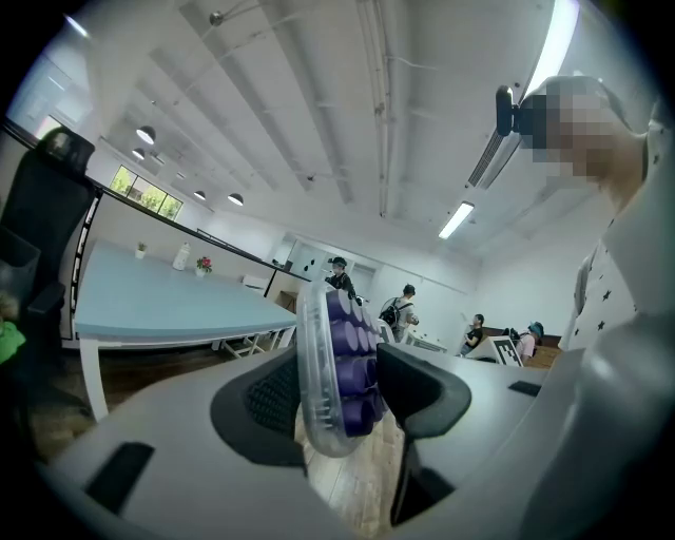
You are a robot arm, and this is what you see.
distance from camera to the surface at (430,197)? roughly 9.5 feet
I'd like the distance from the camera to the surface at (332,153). roughly 9.6 feet
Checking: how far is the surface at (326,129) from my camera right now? roughly 7.9 feet
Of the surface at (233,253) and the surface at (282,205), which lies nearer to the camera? the surface at (233,253)
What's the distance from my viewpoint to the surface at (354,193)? roughly 13.5 feet
